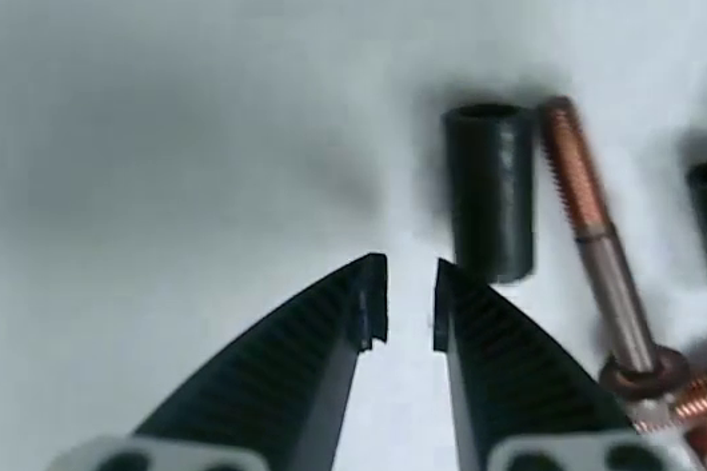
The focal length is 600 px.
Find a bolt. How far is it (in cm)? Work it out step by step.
Location: (644, 370)
Edges: (544, 144), (655, 397)
Size in the image = sqrt((655 - 544)^2 + (397 - 144)^2) = 276 px
True size: about 6.3 cm
Depth = focal length * true size / size in the image = 600 * 6.3 / 276 = 13.7 cm
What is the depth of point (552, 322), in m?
0.145
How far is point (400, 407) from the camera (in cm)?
15.2
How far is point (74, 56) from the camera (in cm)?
13.1
